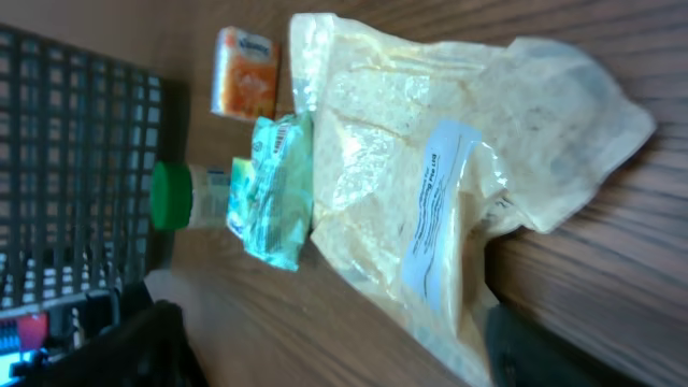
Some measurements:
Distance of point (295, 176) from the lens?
258 millimetres
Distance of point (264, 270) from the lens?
341 millimetres
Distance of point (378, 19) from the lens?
233 millimetres
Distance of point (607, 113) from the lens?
113 millimetres
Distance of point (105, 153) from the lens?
481 millimetres
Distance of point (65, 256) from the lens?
488 millimetres
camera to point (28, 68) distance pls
403 millimetres
